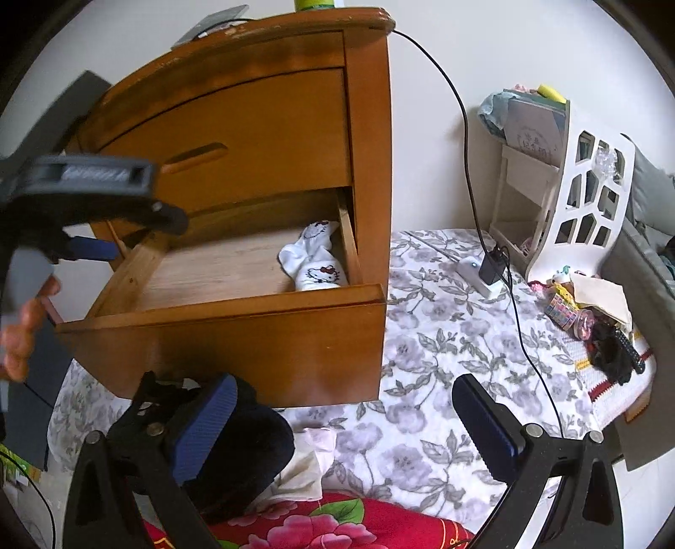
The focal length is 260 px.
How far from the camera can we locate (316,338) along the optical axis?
17.4 centimetres

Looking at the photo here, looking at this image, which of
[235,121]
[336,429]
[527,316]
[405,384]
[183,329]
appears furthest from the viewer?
[527,316]

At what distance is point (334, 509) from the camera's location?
17.6 centimetres

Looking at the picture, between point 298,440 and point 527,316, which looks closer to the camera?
point 298,440

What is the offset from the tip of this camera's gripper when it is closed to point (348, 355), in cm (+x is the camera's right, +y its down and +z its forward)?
(0.4, 0.7, 6.1)

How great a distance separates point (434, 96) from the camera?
0.473m

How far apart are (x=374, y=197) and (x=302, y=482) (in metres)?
0.325

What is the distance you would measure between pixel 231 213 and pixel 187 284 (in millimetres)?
148

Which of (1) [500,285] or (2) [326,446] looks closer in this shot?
(2) [326,446]

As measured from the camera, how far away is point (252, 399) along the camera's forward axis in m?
0.207

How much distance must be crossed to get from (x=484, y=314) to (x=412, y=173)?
1.330 feet

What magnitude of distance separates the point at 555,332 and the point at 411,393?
1.177 feet

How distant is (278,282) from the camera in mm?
329

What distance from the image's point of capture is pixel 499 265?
450 mm

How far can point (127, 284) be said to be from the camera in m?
0.301

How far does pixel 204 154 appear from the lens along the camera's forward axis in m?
0.244

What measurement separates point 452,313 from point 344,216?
0.997 ft

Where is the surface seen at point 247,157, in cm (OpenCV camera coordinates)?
(-10.9, -16.1, 25.4)

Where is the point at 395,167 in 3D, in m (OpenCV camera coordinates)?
(0.138, -0.337, 0.604)

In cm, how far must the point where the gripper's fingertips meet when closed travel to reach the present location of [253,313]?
6.8

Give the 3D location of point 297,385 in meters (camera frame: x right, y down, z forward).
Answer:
(-0.040, 0.079, 0.220)

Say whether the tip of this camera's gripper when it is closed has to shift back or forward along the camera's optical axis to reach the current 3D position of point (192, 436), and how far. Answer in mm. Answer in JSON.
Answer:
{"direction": "back", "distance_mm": 61}

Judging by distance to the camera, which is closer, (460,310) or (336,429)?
(336,429)

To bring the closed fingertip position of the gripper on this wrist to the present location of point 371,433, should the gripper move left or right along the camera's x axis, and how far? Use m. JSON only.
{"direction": "right", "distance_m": 0.040}

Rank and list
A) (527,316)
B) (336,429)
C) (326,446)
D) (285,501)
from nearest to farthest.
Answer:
(285,501)
(326,446)
(336,429)
(527,316)

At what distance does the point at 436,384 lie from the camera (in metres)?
0.378
